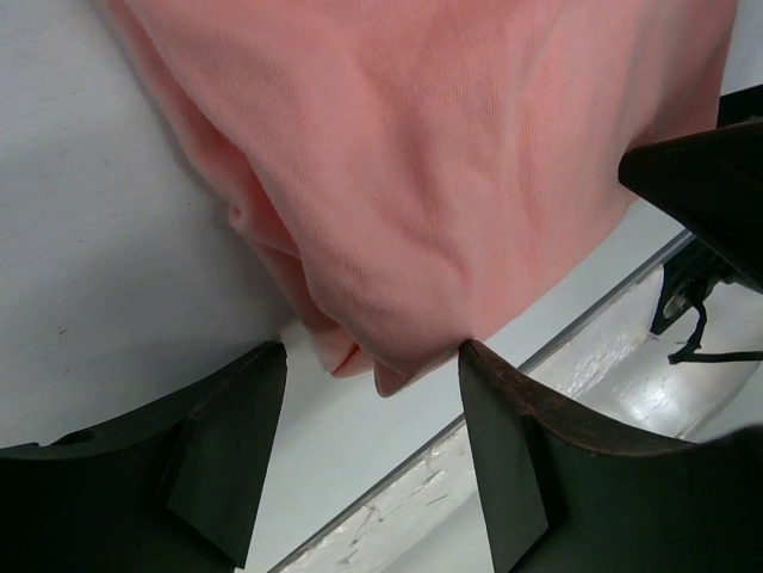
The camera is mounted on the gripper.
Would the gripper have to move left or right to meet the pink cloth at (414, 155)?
For the pink cloth at (414, 155), it's right.

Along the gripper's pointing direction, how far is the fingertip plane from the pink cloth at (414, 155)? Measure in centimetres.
Looks like 1.5 centimetres.

